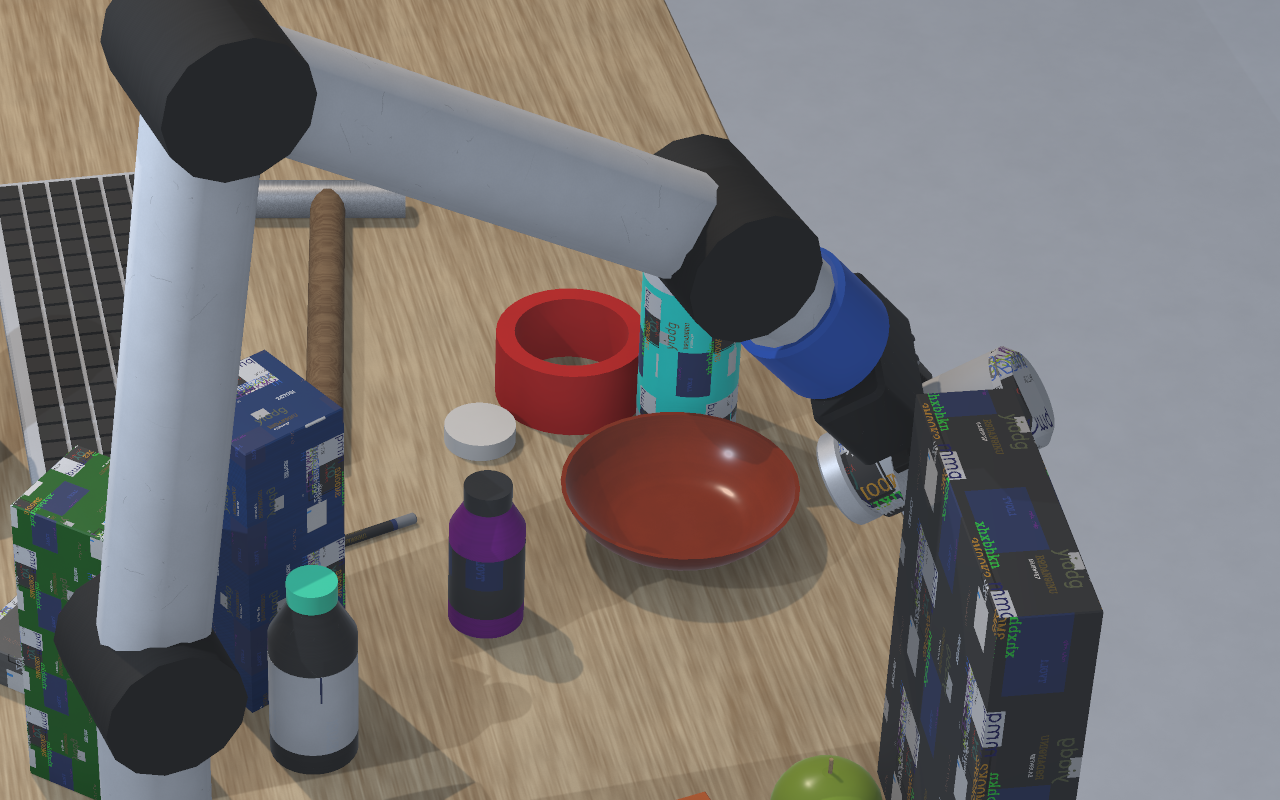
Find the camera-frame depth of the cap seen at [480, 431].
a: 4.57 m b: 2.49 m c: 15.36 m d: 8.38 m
b

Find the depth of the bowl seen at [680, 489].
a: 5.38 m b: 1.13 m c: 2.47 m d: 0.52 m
c

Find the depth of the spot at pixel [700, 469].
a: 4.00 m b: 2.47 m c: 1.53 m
b

